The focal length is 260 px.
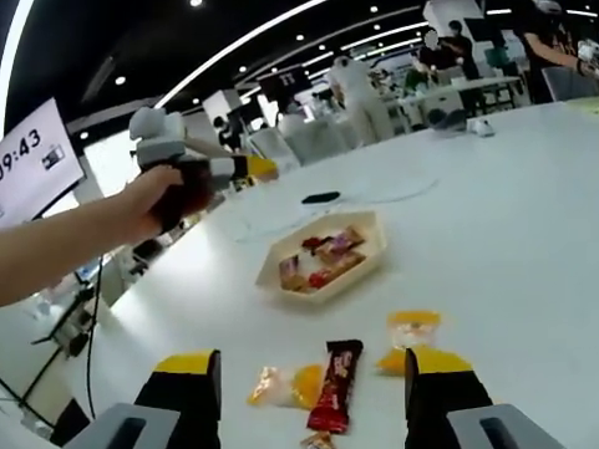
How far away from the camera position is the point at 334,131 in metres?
1.876

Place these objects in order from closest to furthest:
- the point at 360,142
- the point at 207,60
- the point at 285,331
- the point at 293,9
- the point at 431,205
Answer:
the point at 285,331 < the point at 431,205 < the point at 360,142 < the point at 293,9 < the point at 207,60

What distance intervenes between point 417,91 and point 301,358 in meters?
3.183

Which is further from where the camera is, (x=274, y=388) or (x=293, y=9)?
(x=293, y=9)

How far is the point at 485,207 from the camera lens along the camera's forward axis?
0.334 meters

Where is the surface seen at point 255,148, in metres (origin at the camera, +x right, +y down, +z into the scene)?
(-0.439, -0.758, 2.537)

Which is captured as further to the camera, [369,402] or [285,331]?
[285,331]

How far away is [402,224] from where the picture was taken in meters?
0.405

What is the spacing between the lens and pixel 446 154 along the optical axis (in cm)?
59.4

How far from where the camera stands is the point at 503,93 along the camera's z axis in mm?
2649

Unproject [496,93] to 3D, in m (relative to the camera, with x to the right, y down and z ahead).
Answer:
(2.854, -1.956, 2.714)

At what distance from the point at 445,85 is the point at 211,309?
150.93 inches

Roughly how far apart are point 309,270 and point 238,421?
0.793 feet

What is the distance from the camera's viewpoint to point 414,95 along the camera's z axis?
2654 mm

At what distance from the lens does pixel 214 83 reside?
5.112 m

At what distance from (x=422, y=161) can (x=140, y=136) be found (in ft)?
2.070

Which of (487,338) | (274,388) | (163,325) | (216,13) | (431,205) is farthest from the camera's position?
(216,13)

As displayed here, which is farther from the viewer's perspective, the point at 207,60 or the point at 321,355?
the point at 207,60

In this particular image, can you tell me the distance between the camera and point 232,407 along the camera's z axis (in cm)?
22.5

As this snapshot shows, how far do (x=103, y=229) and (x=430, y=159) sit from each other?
2.260 feet

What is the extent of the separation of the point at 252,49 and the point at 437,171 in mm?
5374

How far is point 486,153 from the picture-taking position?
0.493 m

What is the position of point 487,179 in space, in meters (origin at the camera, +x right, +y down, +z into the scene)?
(0.349, -0.086, 0.397)
